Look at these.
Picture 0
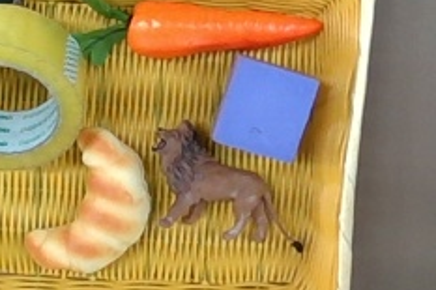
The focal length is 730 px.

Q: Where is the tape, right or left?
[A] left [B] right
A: A
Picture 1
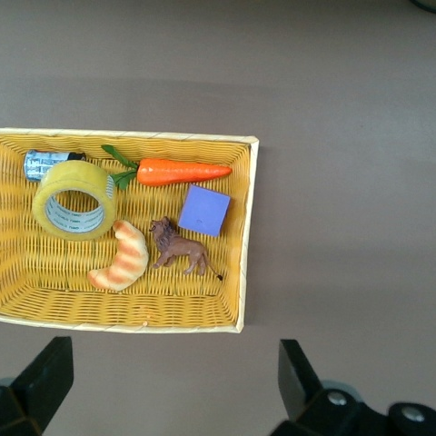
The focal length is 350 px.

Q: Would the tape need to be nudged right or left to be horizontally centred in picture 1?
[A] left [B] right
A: B
